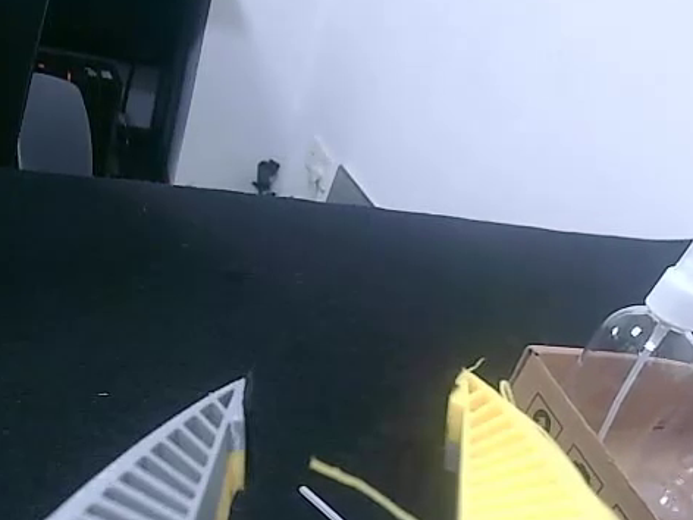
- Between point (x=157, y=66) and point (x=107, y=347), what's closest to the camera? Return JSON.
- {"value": "point (x=107, y=347)"}
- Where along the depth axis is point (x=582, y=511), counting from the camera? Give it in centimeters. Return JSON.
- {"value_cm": 9.2}
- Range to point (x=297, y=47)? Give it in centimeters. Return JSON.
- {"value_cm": 193.2}
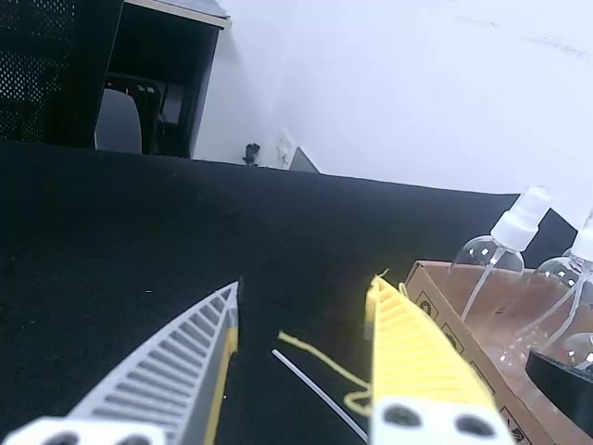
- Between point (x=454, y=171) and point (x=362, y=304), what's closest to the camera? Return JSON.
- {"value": "point (x=362, y=304)"}
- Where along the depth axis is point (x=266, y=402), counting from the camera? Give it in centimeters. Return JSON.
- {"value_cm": 25.1}
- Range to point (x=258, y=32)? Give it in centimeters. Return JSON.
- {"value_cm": 183.6}
